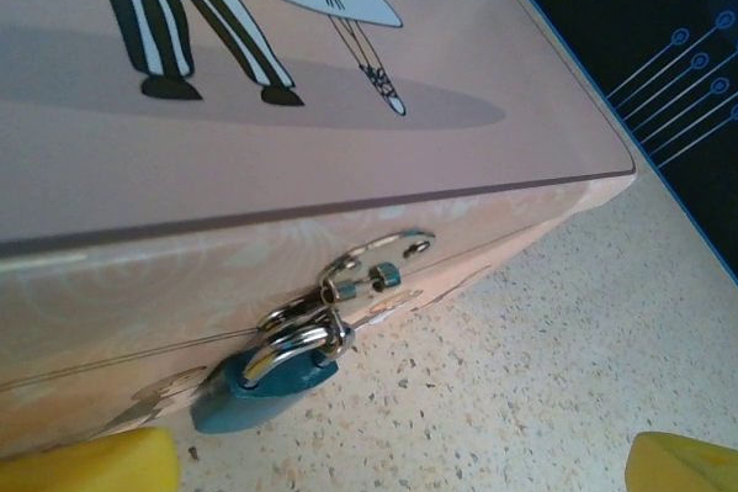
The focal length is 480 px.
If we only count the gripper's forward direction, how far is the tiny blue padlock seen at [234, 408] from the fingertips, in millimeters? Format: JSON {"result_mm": 11}
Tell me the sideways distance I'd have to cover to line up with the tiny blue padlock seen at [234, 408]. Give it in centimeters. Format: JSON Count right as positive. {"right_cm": -3.6}
